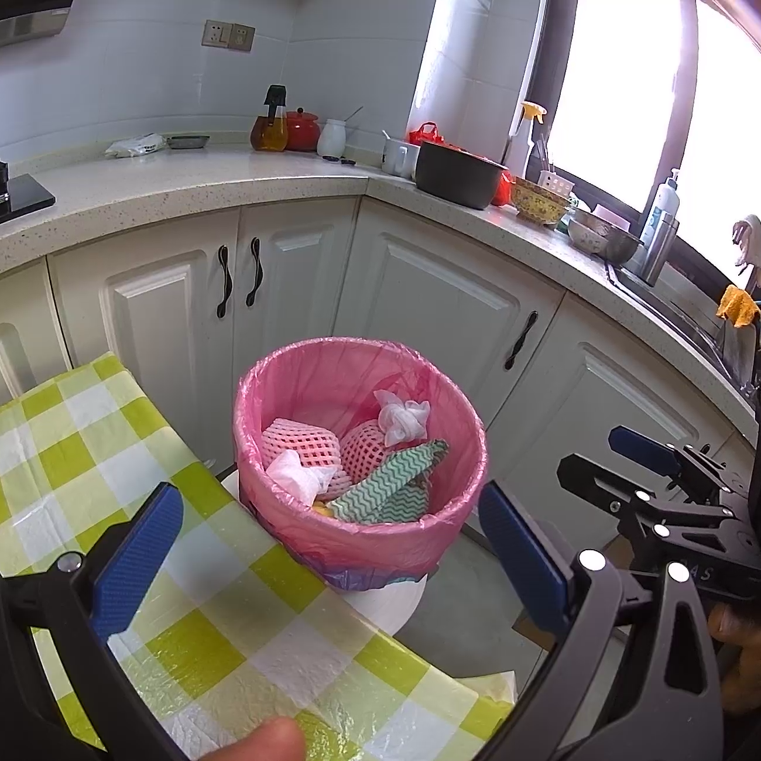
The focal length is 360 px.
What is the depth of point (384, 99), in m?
0.722
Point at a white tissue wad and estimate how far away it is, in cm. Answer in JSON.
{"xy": [301, 482], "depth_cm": 31.3}
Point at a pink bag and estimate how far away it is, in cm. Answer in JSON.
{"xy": [321, 381], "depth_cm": 43.3}
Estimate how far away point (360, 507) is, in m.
0.339
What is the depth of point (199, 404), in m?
0.676
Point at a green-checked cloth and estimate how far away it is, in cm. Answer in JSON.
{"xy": [236, 638], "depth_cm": 22.0}
